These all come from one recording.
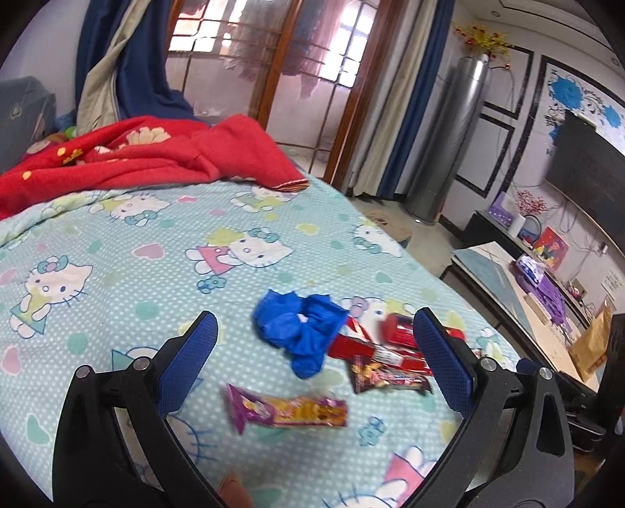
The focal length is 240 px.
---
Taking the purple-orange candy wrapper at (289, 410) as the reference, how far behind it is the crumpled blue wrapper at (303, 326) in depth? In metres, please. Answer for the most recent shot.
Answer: 0.054
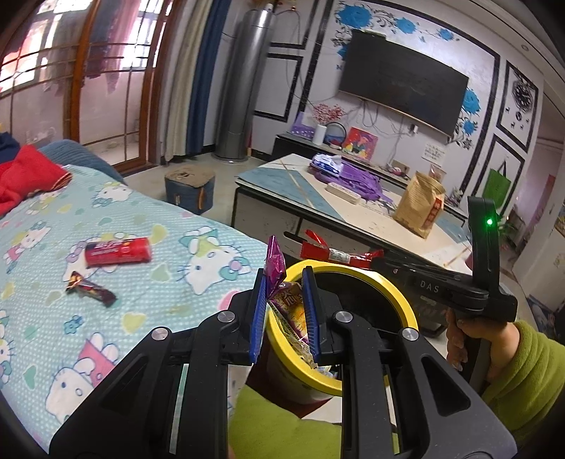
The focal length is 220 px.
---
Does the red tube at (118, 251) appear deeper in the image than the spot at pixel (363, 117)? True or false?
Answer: False.
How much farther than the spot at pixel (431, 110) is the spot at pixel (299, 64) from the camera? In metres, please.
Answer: 0.392
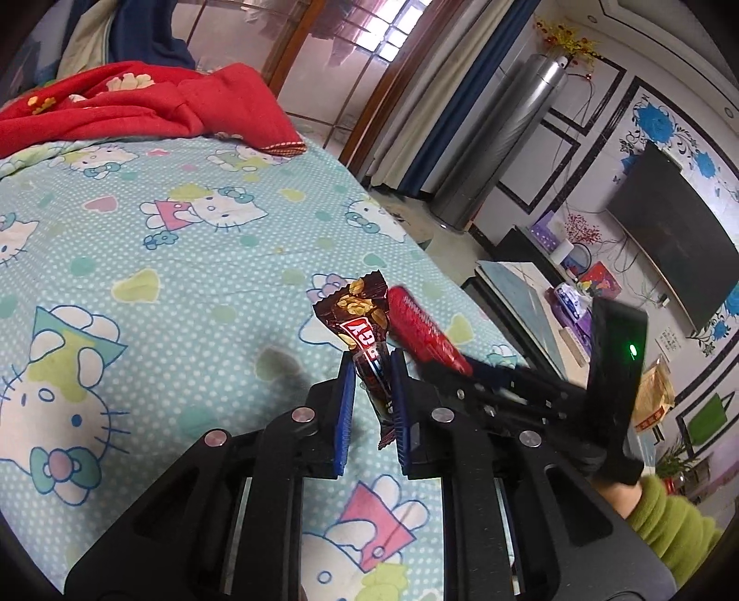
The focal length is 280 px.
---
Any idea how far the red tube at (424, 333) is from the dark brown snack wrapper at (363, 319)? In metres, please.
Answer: 0.100
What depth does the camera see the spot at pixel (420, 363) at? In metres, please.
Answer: 0.207
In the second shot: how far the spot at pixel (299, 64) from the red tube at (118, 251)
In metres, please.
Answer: 2.479
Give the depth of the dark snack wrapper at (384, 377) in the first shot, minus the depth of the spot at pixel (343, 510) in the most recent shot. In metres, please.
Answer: 0.055
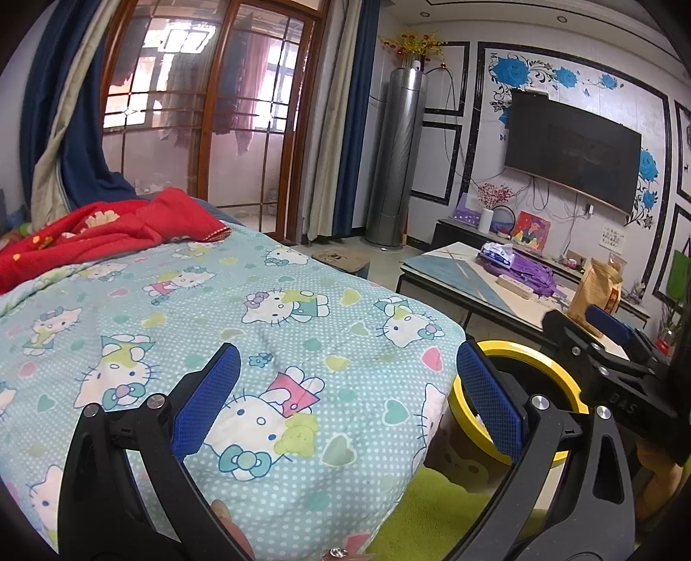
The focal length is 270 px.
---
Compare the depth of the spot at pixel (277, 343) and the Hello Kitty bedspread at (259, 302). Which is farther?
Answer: Hello Kitty bedspread at (259, 302)
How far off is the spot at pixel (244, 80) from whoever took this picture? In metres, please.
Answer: 1.496
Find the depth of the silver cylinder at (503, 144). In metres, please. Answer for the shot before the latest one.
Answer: 1.823
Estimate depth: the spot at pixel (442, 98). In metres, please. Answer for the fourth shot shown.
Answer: 2.076
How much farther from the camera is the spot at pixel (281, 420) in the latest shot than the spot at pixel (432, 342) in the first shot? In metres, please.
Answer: 0.103
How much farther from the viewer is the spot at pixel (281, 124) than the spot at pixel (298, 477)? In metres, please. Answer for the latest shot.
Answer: 1.767
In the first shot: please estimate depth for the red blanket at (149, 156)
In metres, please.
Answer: 0.317
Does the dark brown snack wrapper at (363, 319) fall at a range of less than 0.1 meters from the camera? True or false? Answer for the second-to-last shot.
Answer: False.
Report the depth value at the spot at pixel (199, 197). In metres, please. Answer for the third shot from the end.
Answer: 1.246
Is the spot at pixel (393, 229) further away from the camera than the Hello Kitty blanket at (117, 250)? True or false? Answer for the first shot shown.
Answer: True.
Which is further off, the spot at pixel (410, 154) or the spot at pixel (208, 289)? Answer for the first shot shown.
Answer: spot at pixel (410, 154)
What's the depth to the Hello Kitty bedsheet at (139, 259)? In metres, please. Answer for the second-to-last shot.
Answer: 0.155
